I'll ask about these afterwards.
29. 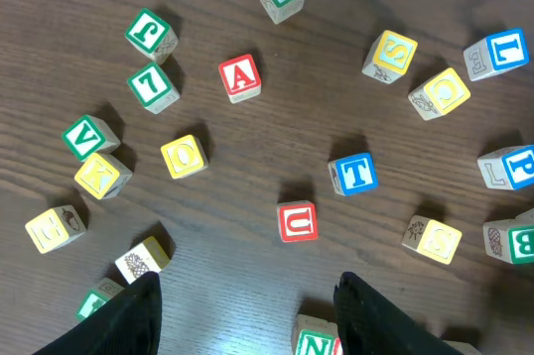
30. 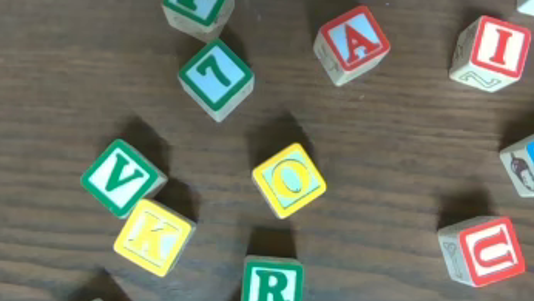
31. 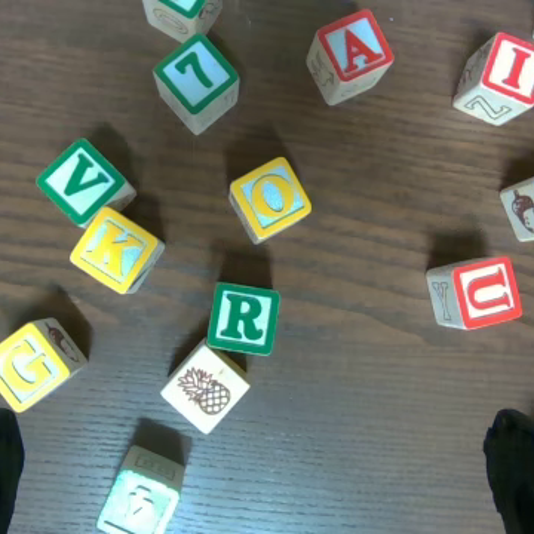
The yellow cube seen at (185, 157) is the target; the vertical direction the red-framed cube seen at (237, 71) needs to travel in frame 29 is down.
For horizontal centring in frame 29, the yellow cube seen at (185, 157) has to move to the right.
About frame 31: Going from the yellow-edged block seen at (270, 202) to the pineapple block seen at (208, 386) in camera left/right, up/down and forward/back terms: 1.1 in left, 3.3 in down and 0.2 in back.
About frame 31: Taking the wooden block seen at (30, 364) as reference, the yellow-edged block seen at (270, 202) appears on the right side in the photo.
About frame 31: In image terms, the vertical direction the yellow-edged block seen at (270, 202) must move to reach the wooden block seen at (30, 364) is down.
